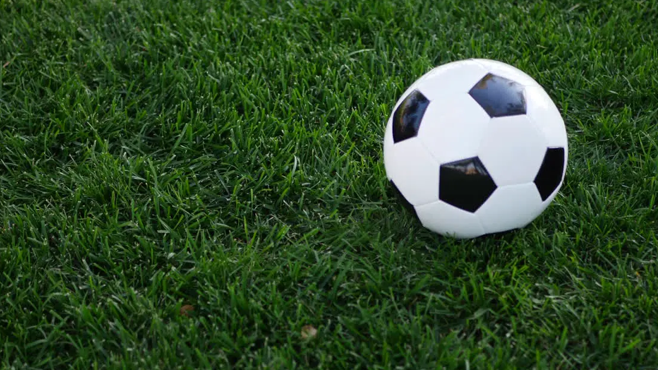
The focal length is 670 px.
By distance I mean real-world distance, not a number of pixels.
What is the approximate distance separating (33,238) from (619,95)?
2.90 meters

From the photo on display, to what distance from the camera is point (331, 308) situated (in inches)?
101

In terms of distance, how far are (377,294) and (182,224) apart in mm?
920

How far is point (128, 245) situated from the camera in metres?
2.79

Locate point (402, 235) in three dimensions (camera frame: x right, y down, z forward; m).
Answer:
(0.31, 0.21, 2.83)

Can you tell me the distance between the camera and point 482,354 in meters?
2.34

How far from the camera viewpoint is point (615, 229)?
2765 millimetres

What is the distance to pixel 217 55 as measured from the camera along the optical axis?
149 inches

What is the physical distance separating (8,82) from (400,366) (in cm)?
270

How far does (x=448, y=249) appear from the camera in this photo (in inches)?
107

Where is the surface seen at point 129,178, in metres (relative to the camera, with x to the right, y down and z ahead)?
(-0.91, -0.03, 3.09)

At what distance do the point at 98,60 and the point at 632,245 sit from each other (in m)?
2.93

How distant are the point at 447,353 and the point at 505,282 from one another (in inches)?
17.7

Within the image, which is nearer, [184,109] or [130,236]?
[130,236]

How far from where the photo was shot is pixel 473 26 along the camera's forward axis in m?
3.96

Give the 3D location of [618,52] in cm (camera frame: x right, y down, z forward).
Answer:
(161, -74, 369)

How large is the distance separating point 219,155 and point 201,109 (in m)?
0.33

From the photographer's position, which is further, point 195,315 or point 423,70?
point 423,70

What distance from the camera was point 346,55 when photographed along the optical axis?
12.3 feet

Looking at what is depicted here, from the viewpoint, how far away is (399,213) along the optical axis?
291 cm

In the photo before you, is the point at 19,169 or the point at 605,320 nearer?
the point at 605,320
